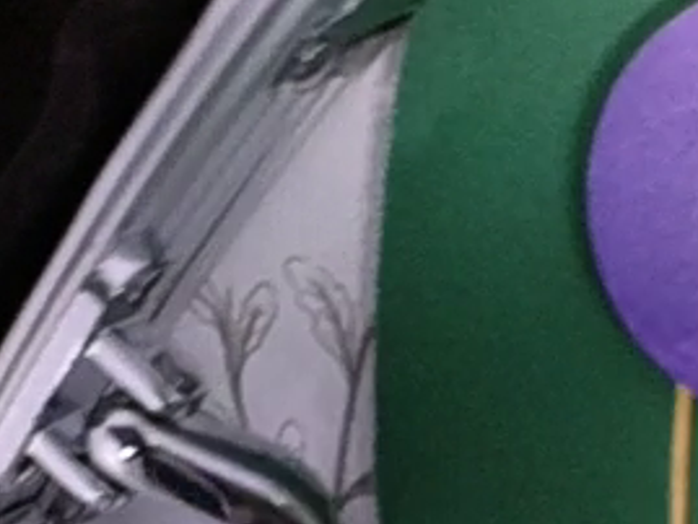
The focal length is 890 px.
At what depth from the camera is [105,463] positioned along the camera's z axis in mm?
89

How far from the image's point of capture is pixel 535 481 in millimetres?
98

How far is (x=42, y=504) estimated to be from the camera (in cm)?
11.8

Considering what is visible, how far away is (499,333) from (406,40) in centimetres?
3.6

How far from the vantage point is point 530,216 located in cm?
9.6

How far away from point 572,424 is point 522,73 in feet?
0.13

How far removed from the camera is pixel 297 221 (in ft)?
0.36

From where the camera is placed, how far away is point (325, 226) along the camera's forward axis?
0.354 feet

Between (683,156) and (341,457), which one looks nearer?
(683,156)

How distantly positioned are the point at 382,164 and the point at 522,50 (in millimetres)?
21

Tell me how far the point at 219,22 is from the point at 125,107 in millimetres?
12

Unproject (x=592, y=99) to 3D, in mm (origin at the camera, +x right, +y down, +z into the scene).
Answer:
(26, -18, 93)

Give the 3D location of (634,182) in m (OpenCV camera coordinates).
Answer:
(0.029, -0.009, 0.088)

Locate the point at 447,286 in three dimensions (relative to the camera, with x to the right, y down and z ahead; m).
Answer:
(0.011, 0.003, 0.100)

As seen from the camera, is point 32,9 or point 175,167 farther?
point 32,9

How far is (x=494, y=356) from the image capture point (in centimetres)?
9.9

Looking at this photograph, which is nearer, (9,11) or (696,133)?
(696,133)

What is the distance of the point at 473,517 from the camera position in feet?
0.33

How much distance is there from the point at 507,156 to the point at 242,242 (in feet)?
0.12

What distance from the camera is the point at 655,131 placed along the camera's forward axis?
87 mm
